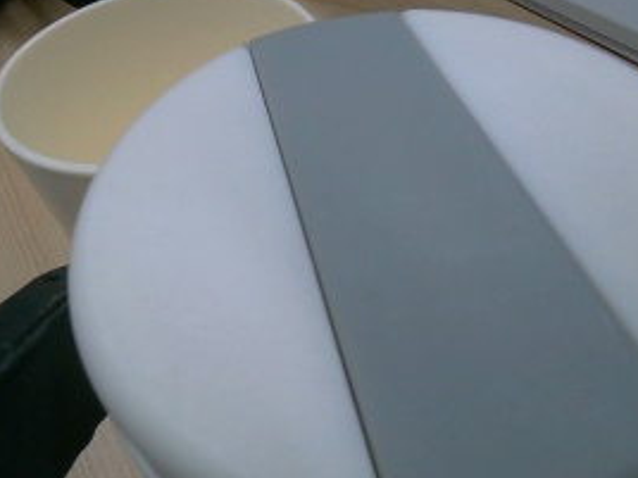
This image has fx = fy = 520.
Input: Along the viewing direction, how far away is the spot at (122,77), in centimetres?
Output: 16.2
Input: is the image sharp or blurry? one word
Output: blurry
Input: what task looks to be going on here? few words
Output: possibly handling a round lid or container
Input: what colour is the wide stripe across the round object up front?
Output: grey
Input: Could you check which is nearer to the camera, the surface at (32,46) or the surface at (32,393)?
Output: surface at (32,393)
